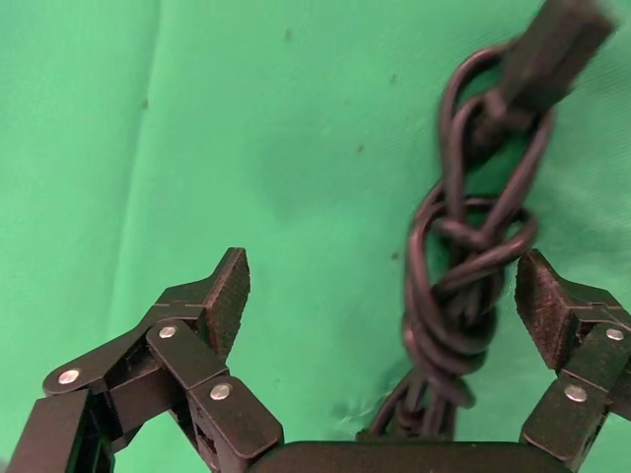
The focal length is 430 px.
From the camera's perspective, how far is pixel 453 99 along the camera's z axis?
17.1 cm

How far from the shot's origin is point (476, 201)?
0.17 metres

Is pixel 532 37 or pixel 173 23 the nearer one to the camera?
pixel 532 37

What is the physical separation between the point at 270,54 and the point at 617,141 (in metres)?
0.15

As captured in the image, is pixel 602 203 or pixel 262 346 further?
pixel 262 346

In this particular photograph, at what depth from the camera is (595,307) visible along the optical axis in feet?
0.37

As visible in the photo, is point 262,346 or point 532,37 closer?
point 532,37

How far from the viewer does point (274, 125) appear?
209 millimetres

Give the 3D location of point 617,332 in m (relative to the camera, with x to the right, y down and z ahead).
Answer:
(0.076, 0.024, 0.100)

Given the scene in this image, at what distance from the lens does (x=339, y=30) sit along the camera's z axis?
186mm

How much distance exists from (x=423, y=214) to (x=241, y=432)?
12.2 cm

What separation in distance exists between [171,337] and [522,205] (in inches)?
5.19

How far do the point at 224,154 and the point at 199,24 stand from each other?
2.43 inches

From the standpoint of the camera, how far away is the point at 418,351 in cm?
17.1

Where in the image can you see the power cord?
(459, 286)

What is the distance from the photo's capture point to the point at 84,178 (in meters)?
0.26

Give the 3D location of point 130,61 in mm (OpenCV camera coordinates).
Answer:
(-95, -91, 232)

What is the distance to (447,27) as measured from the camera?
0.556ft
